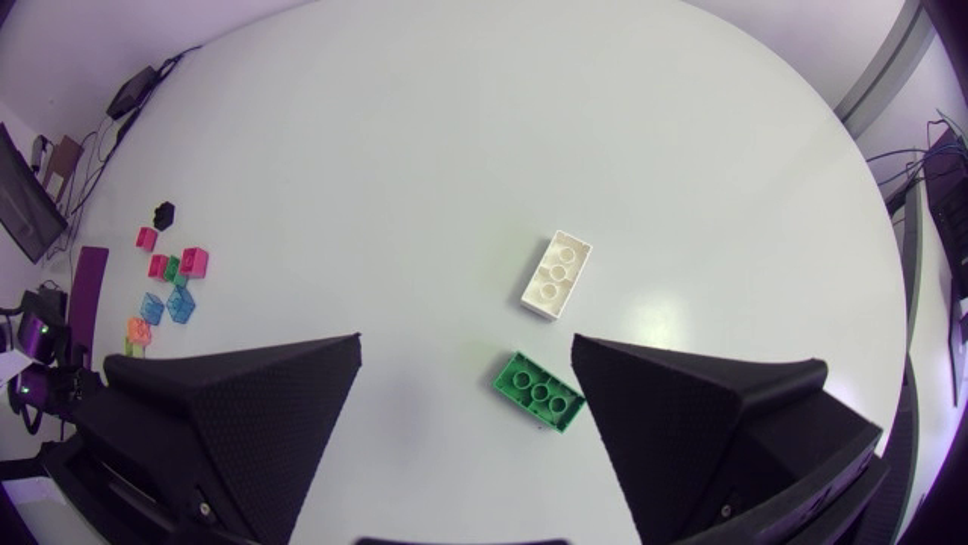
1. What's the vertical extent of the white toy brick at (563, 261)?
around 2.4 cm
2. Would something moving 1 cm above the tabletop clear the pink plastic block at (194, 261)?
no
